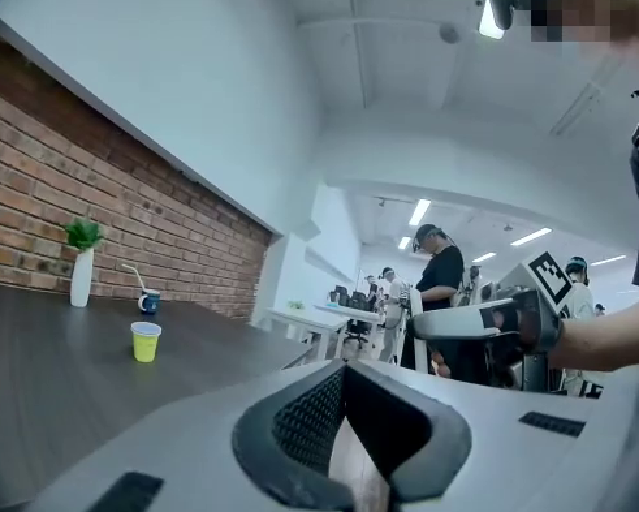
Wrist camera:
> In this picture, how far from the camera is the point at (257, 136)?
Roughly 1.24 m.
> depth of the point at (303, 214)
Roughly 1.82 m.
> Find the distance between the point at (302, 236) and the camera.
Roughly 2.06 m.
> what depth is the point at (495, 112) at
Roughly 1.56 m.
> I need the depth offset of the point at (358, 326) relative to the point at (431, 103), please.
Roughly 1.84 m.
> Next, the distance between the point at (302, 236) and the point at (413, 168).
Roughly 1.32 m.
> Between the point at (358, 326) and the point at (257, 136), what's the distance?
Roughly 3.38 m.
